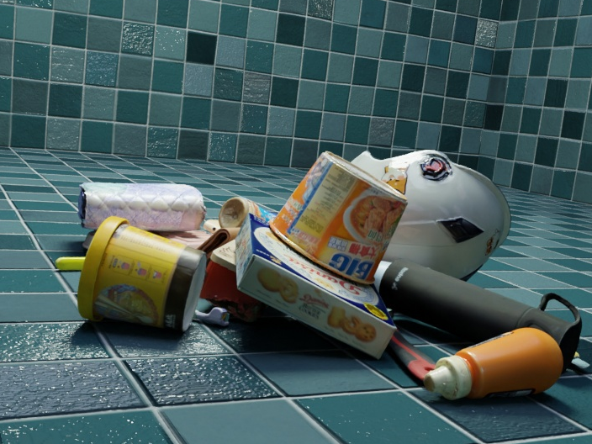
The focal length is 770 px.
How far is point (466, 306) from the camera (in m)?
0.90
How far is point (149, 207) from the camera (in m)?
1.22
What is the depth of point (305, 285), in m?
0.88
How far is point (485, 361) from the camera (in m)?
0.73
